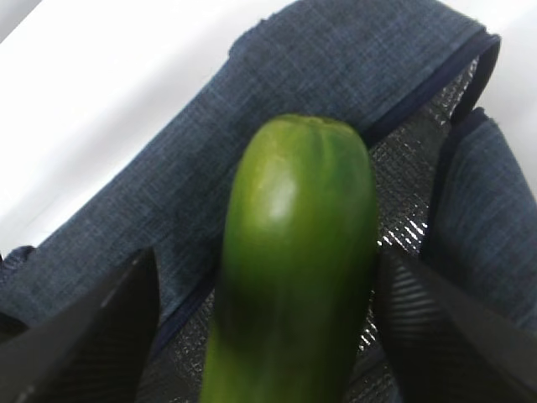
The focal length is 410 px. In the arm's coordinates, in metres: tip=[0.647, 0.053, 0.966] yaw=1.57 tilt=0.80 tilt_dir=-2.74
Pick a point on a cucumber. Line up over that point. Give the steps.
Cucumber: at (294, 251)
Spot straight below the gripper: (266, 272)
Offset right in the image ≈ 0.012 m
Offset up in the image ≈ 0.005 m
Image right, in the arm's axes = (cos(yaw), sin(yaw)) = (cos(1.57), sin(1.57)) = (0.001, 1.000)
Image up, in the arm's axes = (-sin(yaw), cos(yaw)) = (-1.000, 0.001)
Move = offset right × image right + offset up × image up = 0.012 × (0.001, 1.000) + 0.005 × (-1.000, 0.001) = (-0.005, 0.012) m
New position = tip + move = (0.647, 0.053) + (-0.005, 0.012) = (0.642, 0.065) m
Distance to move = √((-0.005)² + 0.012²) = 0.013 m
Lined up before the move (within 0.02 m)? 0.013 < 0.02, so yes
